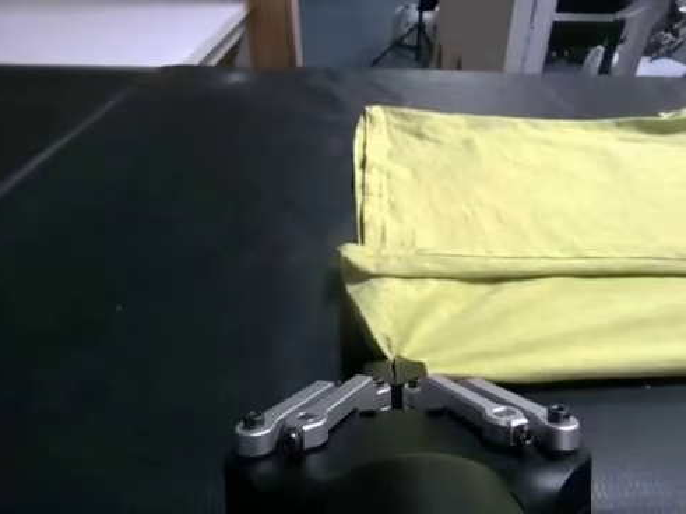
> Camera-wise, the surface at [560, 323] or the shirt located at [583, 210], which is closer?
Closer: the surface at [560, 323]
> Depth of the surface at [499, 305] from the viewer?
Estimated at 27.0 centimeters.
> How much distance lies between the shirt located at [583, 210] and the surface at [558, 77], point to point?
Around 34.3 centimeters, point to point.
